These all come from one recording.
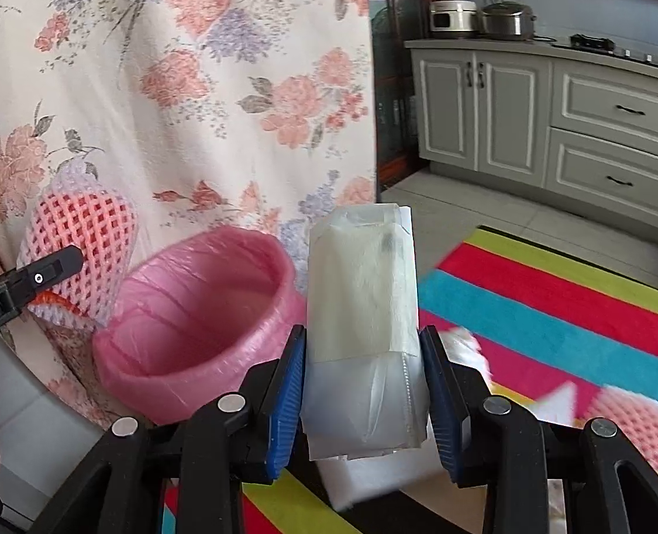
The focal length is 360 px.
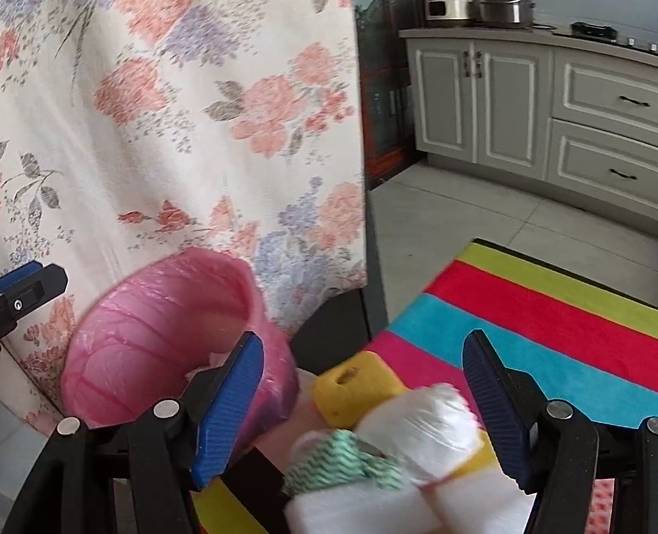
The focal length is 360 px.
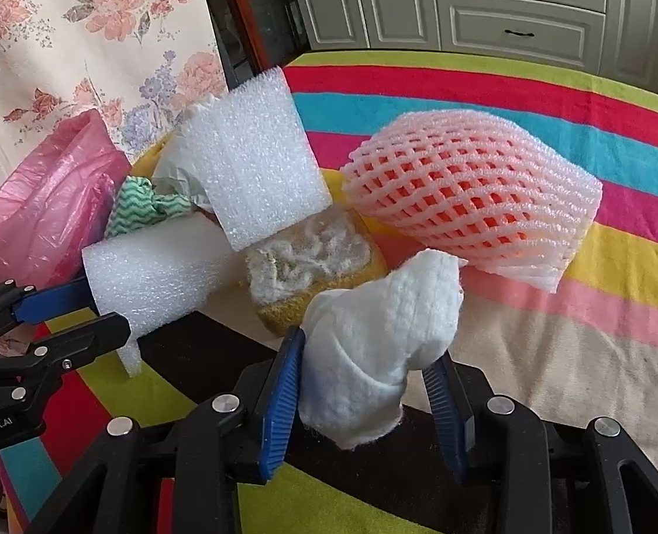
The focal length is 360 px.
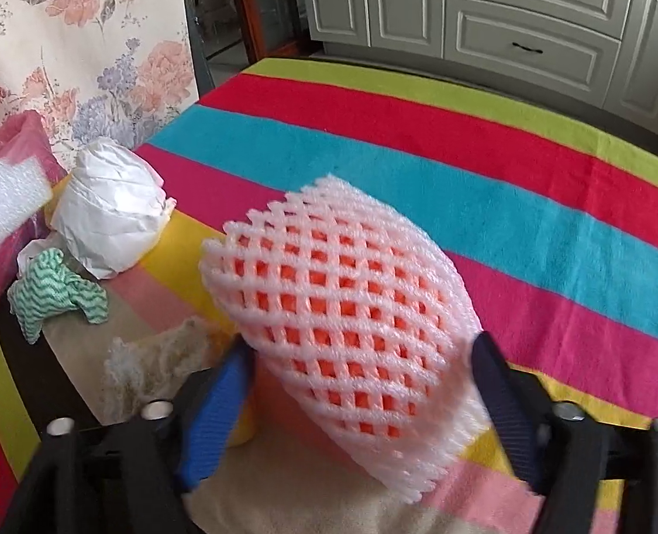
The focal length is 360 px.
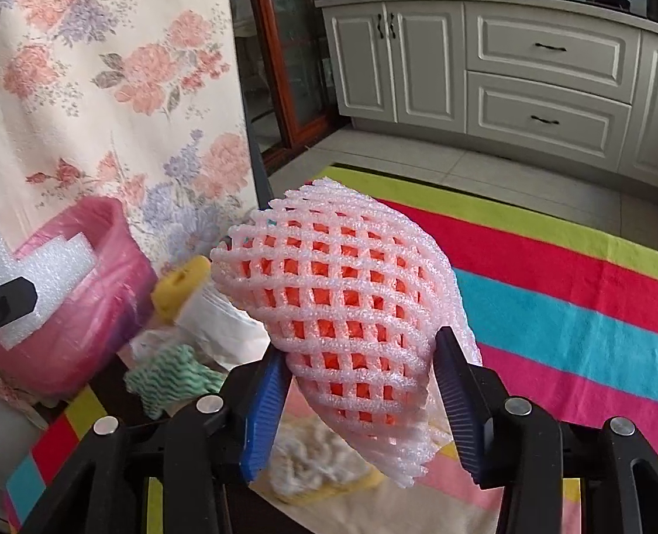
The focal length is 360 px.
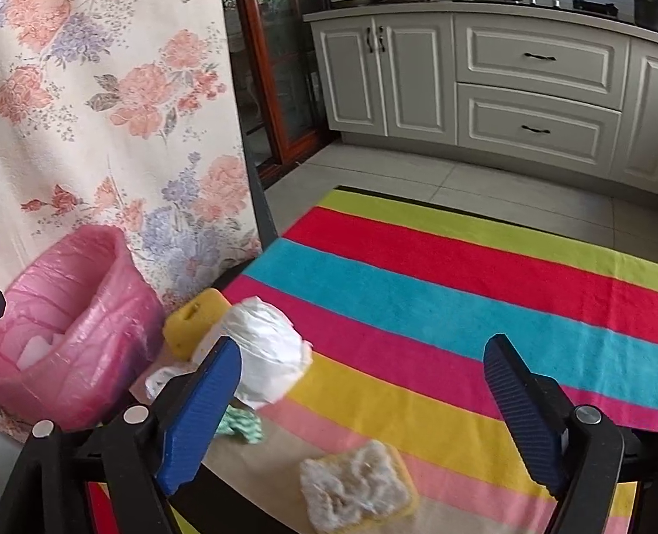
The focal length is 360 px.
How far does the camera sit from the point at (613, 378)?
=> 8.1 inches
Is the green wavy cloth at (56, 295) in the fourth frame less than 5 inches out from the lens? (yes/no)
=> no
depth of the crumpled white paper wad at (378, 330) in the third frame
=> 4.1 inches
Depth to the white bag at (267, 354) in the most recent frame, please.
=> 9.5 inches
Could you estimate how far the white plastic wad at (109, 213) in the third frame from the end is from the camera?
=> 6.7 inches
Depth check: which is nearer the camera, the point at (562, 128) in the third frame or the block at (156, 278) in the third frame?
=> the block at (156, 278) in the third frame
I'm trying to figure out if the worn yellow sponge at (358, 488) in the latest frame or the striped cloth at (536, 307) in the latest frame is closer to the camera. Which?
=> the worn yellow sponge
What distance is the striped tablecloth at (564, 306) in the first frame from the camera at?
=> 13.3 inches
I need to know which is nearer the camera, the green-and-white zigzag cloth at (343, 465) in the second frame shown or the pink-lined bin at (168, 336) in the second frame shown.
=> the green-and-white zigzag cloth
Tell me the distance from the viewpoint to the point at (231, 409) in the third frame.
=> 3.2 inches
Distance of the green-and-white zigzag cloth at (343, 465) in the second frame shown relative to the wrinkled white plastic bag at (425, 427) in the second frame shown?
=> 2.3 inches
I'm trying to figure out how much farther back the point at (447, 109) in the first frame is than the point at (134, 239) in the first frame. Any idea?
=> 56.2 inches
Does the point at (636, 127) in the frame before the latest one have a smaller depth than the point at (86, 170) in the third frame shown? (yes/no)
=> no
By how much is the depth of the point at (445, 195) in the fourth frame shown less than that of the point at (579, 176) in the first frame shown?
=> 43.5 inches
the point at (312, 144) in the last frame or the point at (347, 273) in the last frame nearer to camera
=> the point at (347, 273) in the last frame
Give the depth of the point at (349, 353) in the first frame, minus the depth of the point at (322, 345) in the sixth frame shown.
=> -7.5 inches
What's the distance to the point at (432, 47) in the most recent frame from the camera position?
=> 51.8 inches
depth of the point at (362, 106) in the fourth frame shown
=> 10.6 inches
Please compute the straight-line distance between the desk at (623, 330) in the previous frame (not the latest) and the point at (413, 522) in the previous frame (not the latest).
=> 8.5 inches
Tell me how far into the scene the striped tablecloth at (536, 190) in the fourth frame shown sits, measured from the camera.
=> 7.5 inches
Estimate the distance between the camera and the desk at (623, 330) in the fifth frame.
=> 8.5 inches
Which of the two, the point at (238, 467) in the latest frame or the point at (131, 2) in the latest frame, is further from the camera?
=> the point at (131, 2) in the latest frame
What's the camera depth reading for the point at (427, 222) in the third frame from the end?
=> 7.5 inches
